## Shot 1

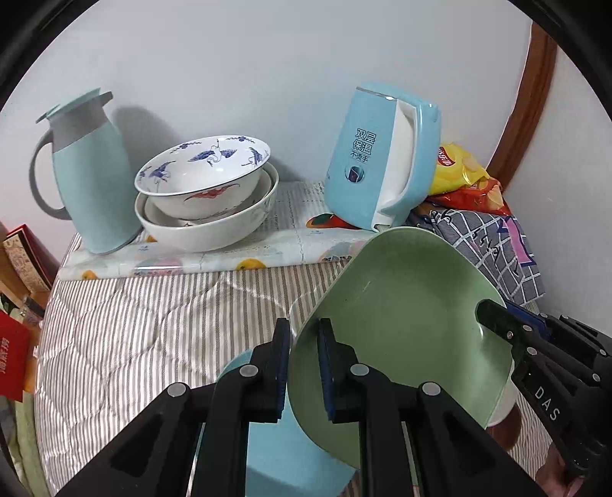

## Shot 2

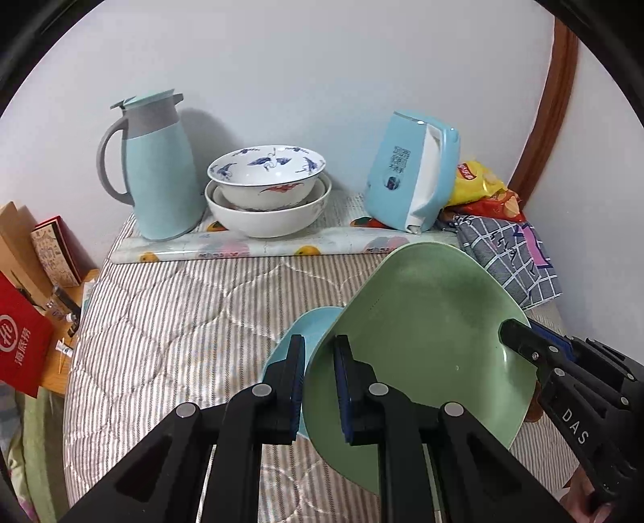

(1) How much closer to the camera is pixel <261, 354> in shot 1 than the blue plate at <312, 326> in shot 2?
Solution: 170 mm
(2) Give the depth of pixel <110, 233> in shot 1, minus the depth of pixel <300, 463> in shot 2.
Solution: 62 mm
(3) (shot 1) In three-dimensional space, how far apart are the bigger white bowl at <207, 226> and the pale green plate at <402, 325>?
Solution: ~191 mm
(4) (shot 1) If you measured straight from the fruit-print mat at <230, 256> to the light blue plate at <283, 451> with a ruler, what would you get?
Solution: ~219 mm
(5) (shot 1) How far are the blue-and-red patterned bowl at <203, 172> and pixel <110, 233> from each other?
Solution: ~171 mm
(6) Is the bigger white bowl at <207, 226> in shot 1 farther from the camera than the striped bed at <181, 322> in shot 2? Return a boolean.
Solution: false
